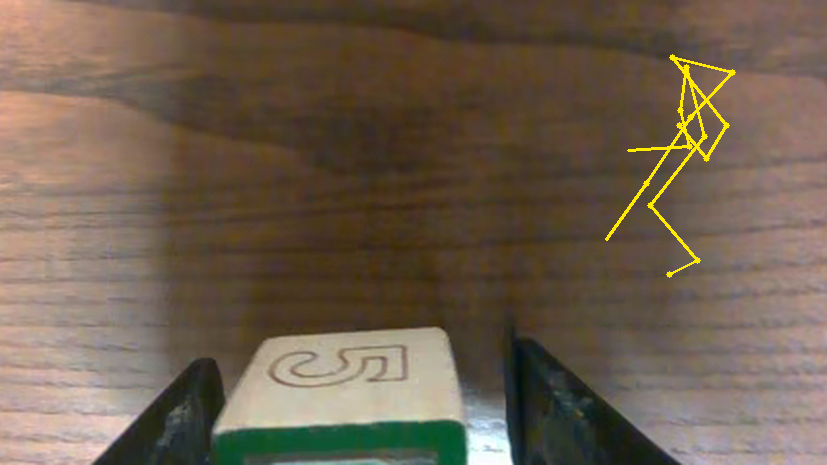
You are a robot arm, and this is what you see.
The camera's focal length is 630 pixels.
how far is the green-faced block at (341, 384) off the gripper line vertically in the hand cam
Moving 1.2 cm up aligns it.
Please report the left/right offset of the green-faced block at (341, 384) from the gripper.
Roughly 0.1 cm left for the green-faced block at (341, 384).
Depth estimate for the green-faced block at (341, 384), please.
I'd estimate 8.3 cm.
